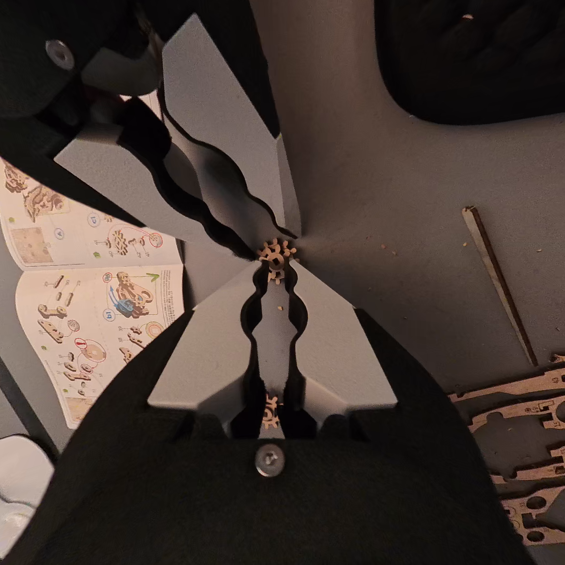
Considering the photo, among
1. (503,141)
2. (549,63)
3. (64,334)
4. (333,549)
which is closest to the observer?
(333,549)

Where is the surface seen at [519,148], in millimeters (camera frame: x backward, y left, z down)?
(-133, -123, -69)

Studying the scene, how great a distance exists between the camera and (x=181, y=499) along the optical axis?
44 mm

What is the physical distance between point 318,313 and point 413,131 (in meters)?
0.119

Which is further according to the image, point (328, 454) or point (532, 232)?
point (532, 232)

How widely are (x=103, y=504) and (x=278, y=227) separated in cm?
11.6

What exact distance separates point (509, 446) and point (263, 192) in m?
0.224

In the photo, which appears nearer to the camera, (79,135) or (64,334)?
(79,135)

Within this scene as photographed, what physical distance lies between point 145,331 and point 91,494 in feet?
0.506

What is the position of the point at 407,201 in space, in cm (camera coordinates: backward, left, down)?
(-14.7, -7.2, -4.7)

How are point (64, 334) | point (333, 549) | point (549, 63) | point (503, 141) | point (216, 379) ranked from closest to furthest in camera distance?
1. point (333, 549)
2. point (216, 379)
3. point (549, 63)
4. point (503, 141)
5. point (64, 334)

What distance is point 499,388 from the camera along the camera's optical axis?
0.155 meters

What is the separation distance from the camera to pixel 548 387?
15.1cm

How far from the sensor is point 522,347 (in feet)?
0.505

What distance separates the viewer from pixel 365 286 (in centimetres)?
16.1

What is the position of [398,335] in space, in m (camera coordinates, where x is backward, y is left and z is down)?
(-0.165, -0.076, 0.035)

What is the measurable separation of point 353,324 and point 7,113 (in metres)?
0.126

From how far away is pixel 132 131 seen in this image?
9.8 centimetres

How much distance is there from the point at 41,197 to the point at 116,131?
0.468 ft

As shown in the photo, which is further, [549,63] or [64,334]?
[64,334]

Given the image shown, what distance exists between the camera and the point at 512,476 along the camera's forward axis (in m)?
0.171

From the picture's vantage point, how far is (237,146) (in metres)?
0.097

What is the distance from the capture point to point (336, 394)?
0.066m
